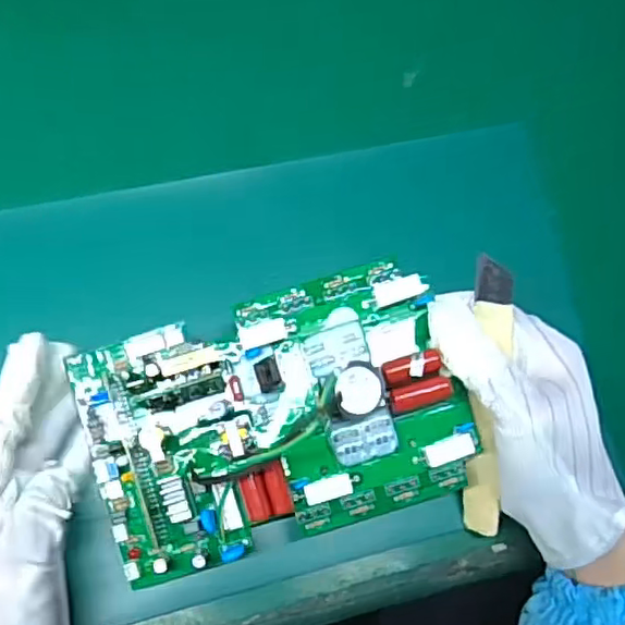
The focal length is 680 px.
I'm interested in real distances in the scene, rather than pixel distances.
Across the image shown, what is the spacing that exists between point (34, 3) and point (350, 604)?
0.414m

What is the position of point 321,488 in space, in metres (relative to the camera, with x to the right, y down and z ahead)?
(0.004, 0.083, 0.308)

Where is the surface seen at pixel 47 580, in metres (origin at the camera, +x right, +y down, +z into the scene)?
(-0.109, 0.110, 0.259)

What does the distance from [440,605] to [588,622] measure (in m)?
0.160

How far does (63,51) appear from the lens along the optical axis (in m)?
0.470

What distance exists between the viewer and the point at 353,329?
0.330 metres

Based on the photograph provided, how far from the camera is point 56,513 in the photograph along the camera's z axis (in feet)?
0.903

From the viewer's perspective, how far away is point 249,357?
32.7cm

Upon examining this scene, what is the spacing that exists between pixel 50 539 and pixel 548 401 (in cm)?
22.0

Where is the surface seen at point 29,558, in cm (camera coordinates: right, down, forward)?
(-11.4, 9.9, 25.6)

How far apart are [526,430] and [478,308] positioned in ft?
0.210

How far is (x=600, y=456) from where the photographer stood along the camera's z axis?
306 mm

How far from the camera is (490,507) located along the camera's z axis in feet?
1.106

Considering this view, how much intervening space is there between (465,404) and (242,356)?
0.110 metres

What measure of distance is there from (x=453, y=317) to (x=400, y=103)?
168 millimetres

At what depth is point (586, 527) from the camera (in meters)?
0.298

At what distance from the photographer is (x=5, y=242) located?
0.385m

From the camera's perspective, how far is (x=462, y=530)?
1.155ft
